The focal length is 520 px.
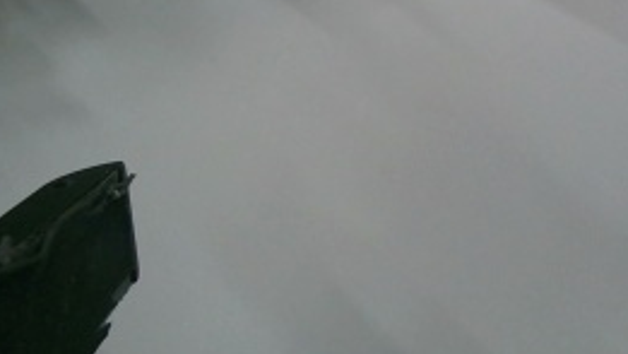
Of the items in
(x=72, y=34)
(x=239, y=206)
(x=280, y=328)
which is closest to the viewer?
(x=280, y=328)

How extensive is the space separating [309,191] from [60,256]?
0.14m

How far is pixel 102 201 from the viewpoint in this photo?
0.08 meters

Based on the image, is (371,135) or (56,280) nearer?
(56,280)

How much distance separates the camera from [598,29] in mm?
250

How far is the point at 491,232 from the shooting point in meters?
0.20

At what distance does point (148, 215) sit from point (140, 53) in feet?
0.30

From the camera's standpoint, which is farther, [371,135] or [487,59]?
[487,59]

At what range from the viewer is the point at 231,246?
0.655ft

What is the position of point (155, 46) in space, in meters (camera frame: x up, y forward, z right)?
(0.065, 0.262, -0.079)

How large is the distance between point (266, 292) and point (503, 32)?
0.17 metres

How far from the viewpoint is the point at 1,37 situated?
27.2cm

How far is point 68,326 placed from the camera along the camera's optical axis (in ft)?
0.23

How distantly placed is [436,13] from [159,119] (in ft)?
0.48

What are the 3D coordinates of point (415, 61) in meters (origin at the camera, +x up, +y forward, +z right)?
(0.055, 0.245, 0.049)

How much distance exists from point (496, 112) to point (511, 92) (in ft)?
0.05

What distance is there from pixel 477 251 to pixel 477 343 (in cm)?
3.3

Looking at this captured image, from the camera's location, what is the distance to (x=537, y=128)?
21.9 cm

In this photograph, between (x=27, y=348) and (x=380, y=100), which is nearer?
(x=27, y=348)

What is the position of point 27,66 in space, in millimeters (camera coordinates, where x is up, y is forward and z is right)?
(54, 260, -139)

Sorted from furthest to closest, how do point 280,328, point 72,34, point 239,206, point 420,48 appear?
point 72,34 → point 420,48 → point 239,206 → point 280,328

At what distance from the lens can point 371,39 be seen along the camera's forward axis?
25.5 centimetres

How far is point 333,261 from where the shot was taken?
19.3 centimetres
